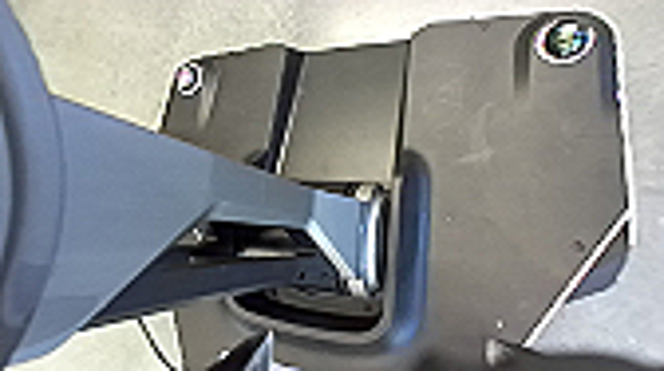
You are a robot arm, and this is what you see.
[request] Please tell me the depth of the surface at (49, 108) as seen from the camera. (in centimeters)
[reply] The surface at (49, 108) sits about 10.6 centimeters away.
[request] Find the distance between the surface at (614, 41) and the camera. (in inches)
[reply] That's 15.0 inches.
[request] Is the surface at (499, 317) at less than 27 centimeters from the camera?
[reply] no
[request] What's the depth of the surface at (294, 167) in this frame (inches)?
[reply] Its depth is about 20.6 inches.
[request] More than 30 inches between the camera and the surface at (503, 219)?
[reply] no
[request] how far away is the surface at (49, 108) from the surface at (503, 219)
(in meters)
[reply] 0.383 meters
